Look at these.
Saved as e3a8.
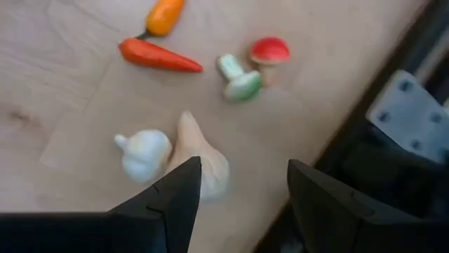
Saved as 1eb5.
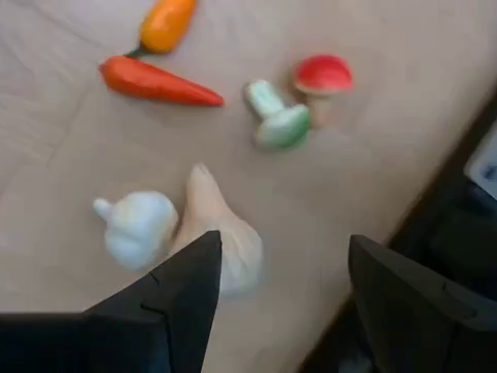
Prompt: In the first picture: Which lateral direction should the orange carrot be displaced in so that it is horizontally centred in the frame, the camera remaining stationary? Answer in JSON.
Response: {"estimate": "right"}

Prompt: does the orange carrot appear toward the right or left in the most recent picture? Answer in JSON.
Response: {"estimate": "left"}

